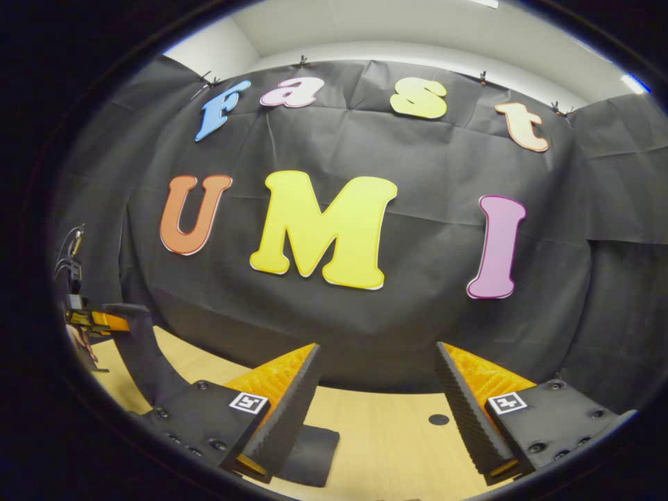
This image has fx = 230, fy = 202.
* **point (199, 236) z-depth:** 66 centimeters
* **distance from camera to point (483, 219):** 49 centimeters
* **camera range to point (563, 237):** 43 centimeters
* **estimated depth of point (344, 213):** 57 centimeters
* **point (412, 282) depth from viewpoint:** 53 centimeters
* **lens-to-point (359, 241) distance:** 56 centimeters
